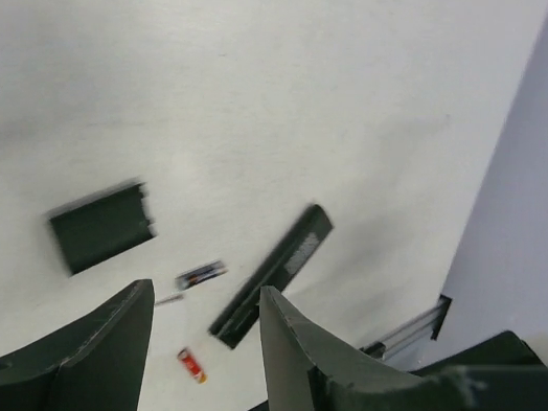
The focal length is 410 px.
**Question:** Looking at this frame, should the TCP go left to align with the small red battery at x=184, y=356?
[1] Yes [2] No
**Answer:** [1]

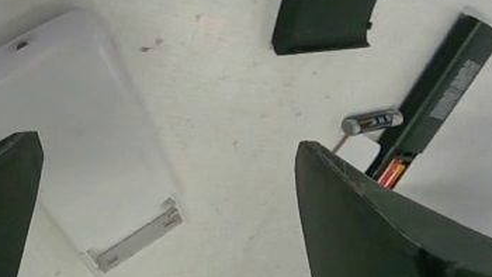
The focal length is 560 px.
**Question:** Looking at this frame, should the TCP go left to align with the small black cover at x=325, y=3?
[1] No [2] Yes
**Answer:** [1]

